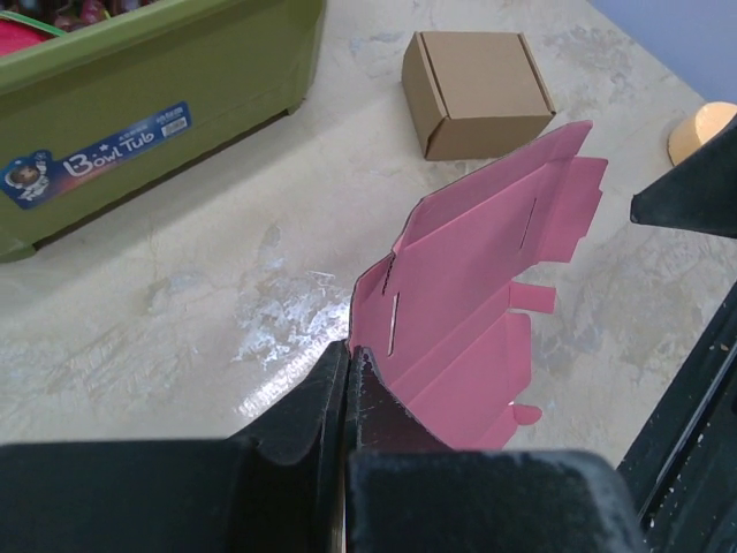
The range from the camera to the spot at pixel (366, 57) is 47.0 cm.
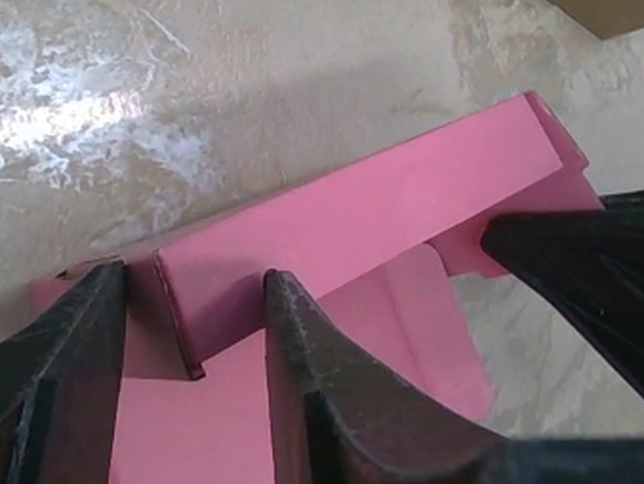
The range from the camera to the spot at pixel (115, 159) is 21.4 cm.
